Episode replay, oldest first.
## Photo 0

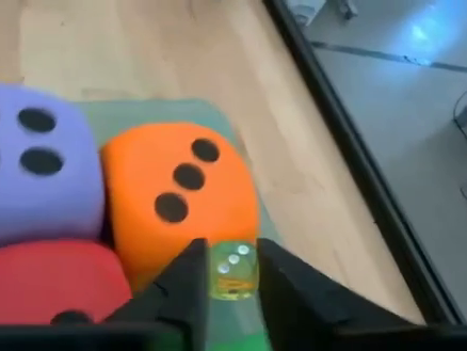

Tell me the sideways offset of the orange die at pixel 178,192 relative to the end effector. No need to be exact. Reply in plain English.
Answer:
Estimate: 0.02 metres left.
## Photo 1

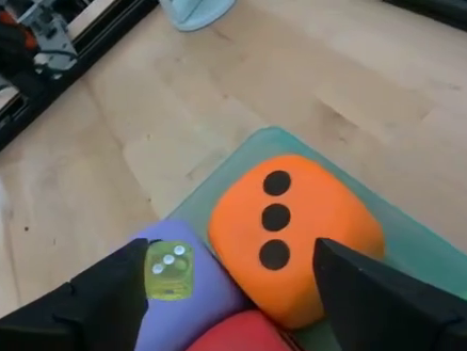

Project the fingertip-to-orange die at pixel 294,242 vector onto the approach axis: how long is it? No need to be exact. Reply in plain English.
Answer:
0.06 metres along the approach axis.
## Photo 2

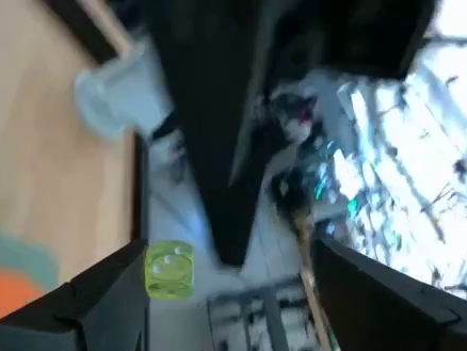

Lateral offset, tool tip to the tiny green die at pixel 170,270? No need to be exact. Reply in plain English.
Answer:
Something like 0.02 metres left.
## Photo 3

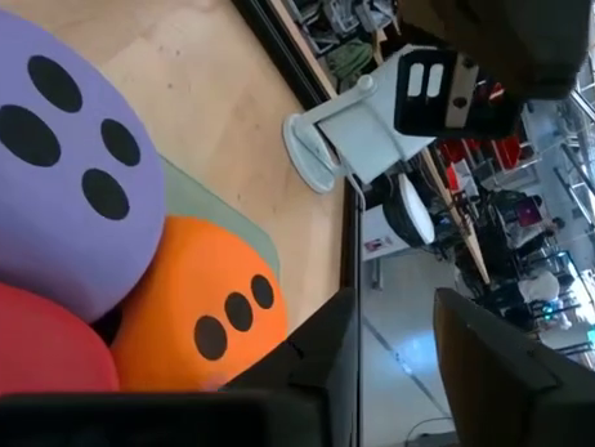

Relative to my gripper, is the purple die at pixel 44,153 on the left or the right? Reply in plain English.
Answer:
Going by the photo, left.
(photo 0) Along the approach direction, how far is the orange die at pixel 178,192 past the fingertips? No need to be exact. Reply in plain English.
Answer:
The orange die at pixel 178,192: 0.06 metres.
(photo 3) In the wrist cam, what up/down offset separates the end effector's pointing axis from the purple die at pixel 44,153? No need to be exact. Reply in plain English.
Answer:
It's 0.04 metres up.
